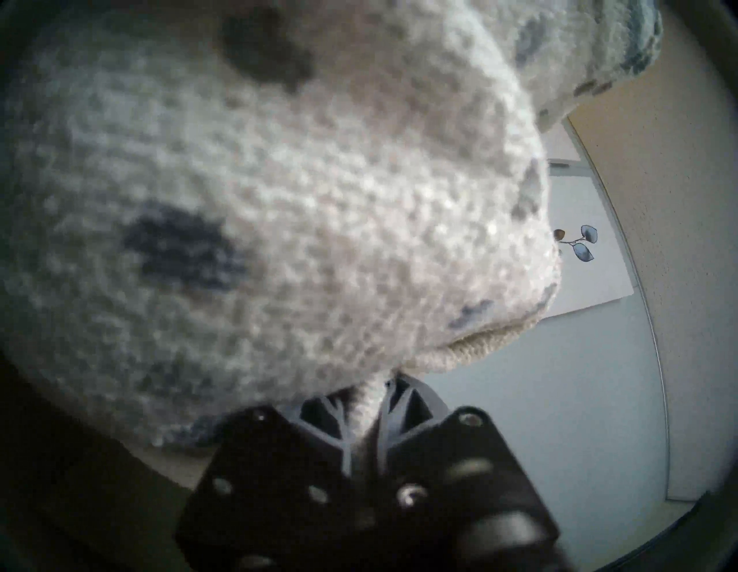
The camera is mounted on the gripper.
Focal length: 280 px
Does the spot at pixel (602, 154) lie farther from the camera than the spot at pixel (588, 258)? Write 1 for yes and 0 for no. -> 1
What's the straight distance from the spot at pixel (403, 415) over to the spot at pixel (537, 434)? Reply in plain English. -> They're about 1.120 m apart.
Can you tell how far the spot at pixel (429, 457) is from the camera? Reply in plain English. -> Looks like 0.062 m.
